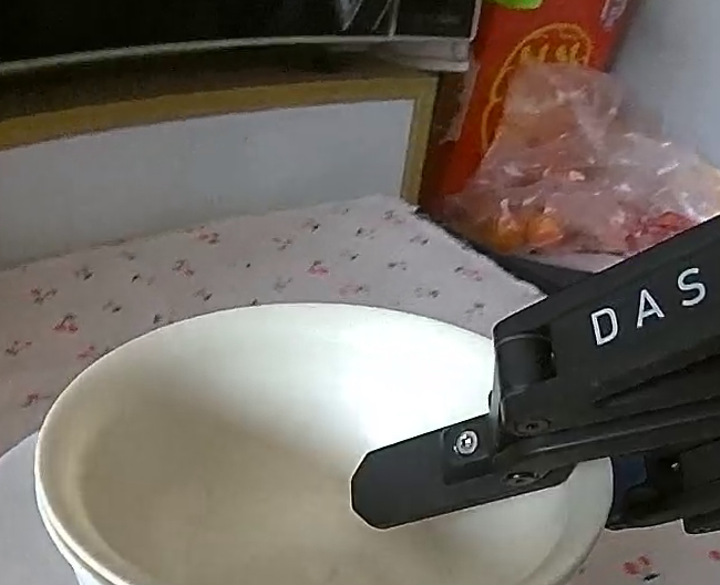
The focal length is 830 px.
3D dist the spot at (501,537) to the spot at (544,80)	658 mm
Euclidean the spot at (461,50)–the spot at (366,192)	134 mm
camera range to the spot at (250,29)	447 mm
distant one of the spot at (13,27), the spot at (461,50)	The spot at (461,50)
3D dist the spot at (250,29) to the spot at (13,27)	135 mm
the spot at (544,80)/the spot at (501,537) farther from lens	The spot at (544,80)
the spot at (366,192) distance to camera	615 mm
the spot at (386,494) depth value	167 mm
